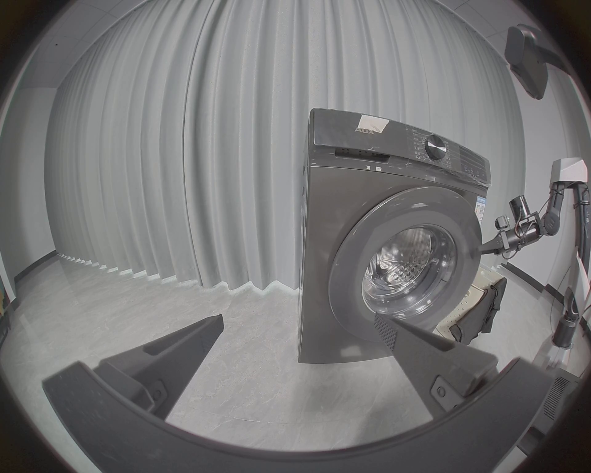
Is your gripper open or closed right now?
Wide open
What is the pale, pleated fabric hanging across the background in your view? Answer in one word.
Curtain
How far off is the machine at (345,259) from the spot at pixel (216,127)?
87.9 centimeters
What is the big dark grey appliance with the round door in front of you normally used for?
It is normally used for washing clothes.
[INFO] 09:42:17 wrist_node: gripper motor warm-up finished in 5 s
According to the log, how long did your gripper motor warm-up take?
The gripper motor warm-up took 5 s.
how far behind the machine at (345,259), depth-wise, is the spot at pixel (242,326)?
39.0 centimeters
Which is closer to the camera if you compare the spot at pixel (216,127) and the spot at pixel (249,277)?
the spot at pixel (216,127)
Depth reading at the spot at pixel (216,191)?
80.1 centimeters
